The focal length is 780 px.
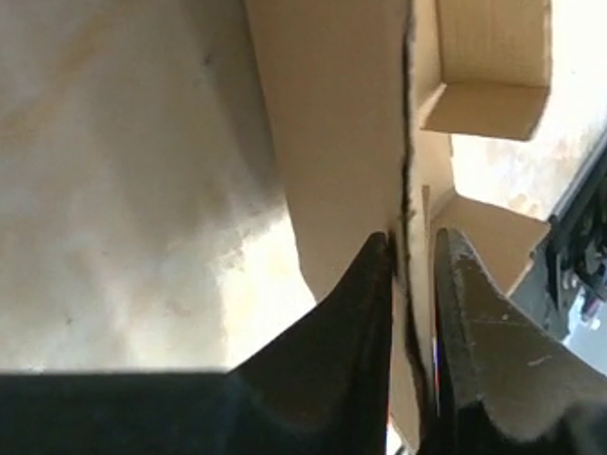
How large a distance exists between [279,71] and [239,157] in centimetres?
3.5

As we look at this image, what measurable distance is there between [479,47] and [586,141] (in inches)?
10.49

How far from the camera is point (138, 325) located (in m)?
0.225

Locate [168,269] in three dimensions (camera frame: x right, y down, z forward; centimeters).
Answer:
(-3.7, 1.1, 22.9)

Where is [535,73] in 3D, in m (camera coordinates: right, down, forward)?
(0.094, -0.062, 0.302)

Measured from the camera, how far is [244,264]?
0.840 ft

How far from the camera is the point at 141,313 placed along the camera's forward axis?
22.5 cm

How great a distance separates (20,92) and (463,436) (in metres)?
0.135

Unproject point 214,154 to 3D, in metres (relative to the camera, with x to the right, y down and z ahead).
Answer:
(-0.025, -0.022, 0.232)

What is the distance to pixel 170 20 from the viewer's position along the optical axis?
206mm

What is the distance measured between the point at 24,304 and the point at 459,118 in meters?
0.178

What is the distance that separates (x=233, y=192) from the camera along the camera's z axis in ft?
0.797

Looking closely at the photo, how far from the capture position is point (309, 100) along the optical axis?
21.3cm

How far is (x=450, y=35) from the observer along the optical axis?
0.308 meters

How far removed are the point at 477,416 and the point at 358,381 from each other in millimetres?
16

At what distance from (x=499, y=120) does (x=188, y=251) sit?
0.446 feet

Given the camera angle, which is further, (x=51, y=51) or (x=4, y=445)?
(x=51, y=51)

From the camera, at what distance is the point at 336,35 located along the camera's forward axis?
7.49 inches

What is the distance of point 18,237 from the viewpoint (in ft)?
0.615
